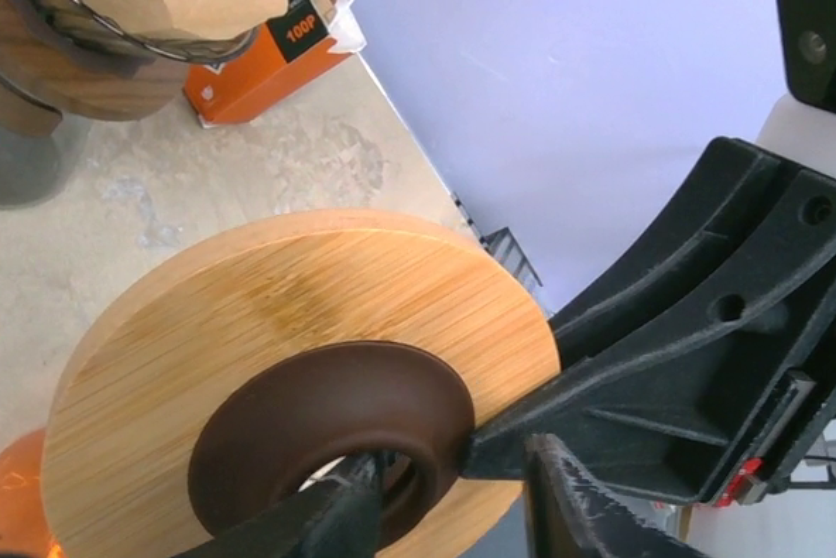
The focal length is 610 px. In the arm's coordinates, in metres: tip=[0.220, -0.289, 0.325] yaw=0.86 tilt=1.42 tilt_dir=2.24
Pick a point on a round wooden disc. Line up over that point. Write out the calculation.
Round wooden disc: pixel (305, 281)
Where the gripper would land: (456, 449)
Error right in the image ≈ -0.053 m
Error up in the image ≈ 0.018 m
Image right, in the arm's axes = (cos(yaw), sin(yaw)) = (cos(0.86), sin(0.86)) = (0.652, 0.758)
Image up, in the arm's axes = (-sin(yaw), cos(yaw)) = (-0.758, 0.652)
Move = error right × image right + error up × image up = -0.053 × (0.652, 0.758) + 0.018 × (-0.758, 0.652) = (-0.048, -0.028) m
Goal = tip + move = (0.220, -0.289) + (-0.048, -0.028) = (0.172, -0.317) m
Distance to move = √((-0.048)² + (-0.028)²) = 0.056 m
Lined up before moving (within 0.02 m)? 0.056 ≥ 0.02, so no
